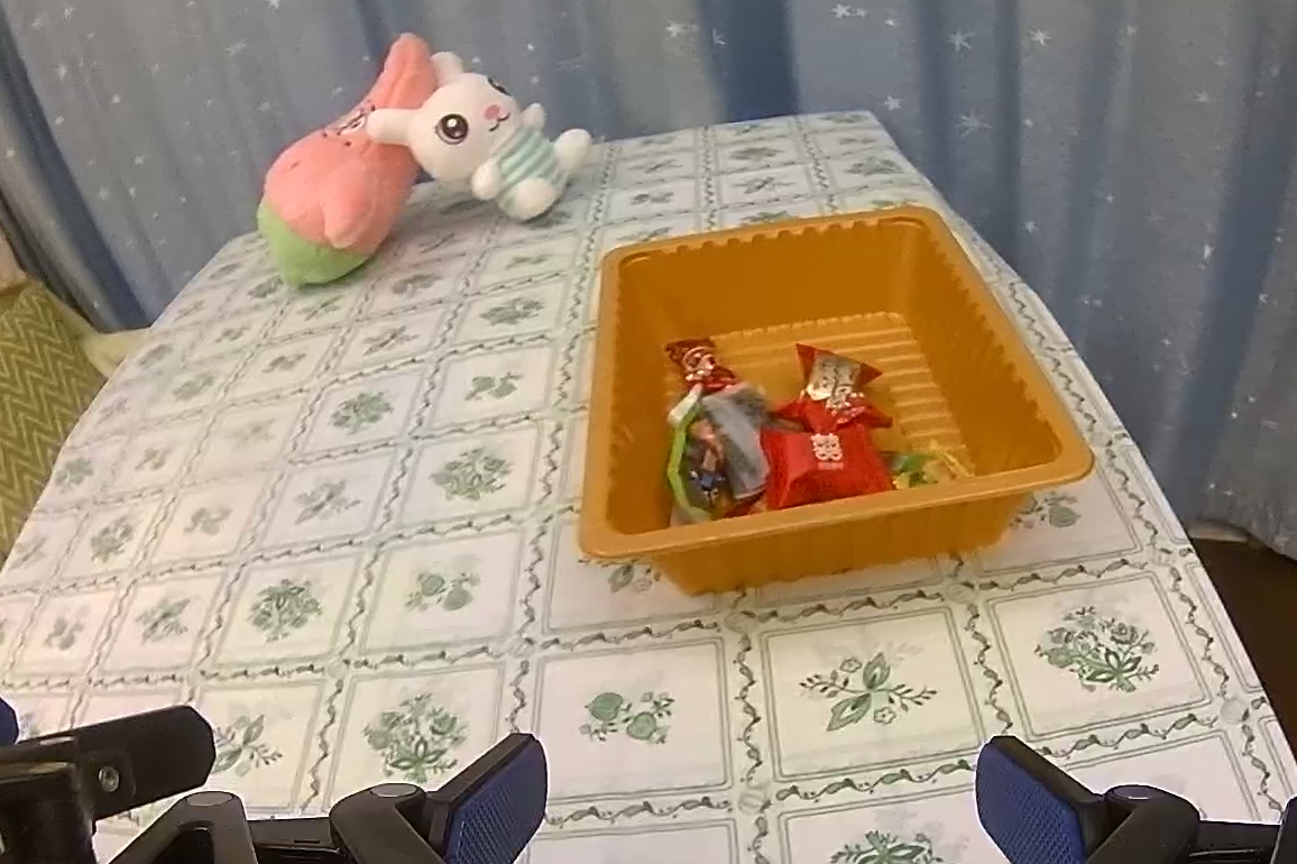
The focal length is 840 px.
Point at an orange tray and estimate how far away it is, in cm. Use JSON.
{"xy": [885, 290], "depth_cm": 52.8}
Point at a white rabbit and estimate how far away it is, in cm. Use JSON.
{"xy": [474, 132], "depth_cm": 64.1}
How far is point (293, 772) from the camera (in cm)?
34.1
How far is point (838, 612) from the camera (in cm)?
37.5
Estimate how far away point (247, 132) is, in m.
0.94
